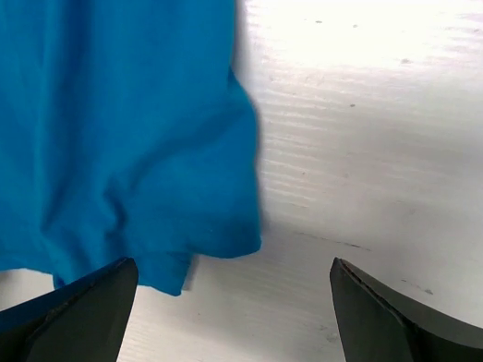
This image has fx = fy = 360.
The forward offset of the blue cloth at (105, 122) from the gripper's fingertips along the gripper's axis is 69 millimeters.
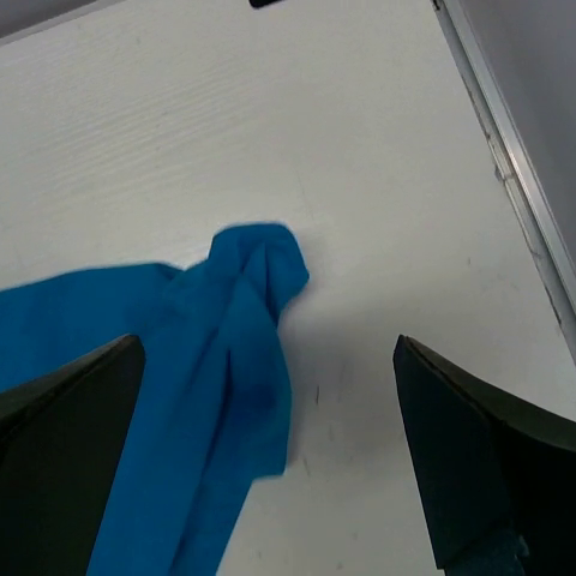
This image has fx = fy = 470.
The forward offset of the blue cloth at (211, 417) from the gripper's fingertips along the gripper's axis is 41 millimeters.
